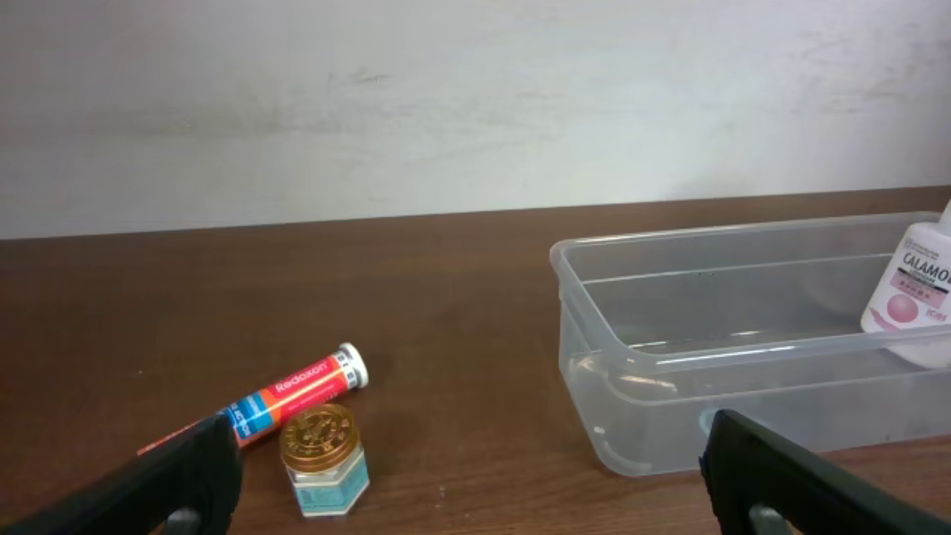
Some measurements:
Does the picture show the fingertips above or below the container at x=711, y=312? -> below
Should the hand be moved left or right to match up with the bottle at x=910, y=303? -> right
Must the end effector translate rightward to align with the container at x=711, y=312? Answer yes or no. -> yes
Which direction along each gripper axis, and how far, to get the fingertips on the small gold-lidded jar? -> 78 mm left, 117 mm down and 107 mm forward
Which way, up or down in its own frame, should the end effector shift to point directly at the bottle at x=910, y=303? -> down
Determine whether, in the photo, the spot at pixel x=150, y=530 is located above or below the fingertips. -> below
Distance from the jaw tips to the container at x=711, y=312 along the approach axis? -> about 251 mm
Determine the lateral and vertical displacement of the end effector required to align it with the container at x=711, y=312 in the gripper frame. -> 182 mm right and 124 mm down
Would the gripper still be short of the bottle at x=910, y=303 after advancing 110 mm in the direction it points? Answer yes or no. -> yes
